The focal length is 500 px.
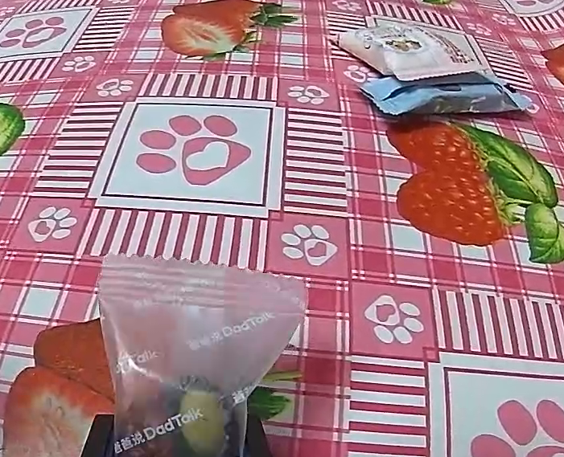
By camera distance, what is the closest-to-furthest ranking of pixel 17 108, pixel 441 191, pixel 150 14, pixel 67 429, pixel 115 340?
pixel 115 340, pixel 67 429, pixel 441 191, pixel 17 108, pixel 150 14

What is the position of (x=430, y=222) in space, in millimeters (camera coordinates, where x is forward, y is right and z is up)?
(190, 59, 3)

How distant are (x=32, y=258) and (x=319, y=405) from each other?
11.3 cm

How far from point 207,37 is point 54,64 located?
0.297 feet

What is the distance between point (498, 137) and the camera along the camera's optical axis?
9.12 inches

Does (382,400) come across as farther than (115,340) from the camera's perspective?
Yes

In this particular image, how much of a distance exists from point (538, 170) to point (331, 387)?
0.155 metres

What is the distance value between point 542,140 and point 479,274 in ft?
0.362

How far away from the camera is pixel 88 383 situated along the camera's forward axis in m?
0.135

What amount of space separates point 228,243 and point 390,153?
0.086 metres

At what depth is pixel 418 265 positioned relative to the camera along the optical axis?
17.5cm

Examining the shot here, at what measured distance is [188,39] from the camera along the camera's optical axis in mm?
274

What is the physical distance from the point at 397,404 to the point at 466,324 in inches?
1.59

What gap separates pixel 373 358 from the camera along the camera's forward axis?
0.149m

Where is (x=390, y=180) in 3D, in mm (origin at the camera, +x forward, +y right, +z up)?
(202, 45, 20)

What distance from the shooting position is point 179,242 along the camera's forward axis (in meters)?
0.173

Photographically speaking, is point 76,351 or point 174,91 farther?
point 174,91

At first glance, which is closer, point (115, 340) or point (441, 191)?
point (115, 340)

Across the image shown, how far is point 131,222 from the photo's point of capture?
0.179m

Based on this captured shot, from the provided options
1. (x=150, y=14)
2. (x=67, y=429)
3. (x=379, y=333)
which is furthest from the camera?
(x=150, y=14)

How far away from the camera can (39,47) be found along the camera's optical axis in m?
0.271

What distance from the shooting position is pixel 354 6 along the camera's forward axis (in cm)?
31.8

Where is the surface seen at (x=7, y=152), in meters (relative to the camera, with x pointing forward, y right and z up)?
(0.201, -0.123, 0.039)
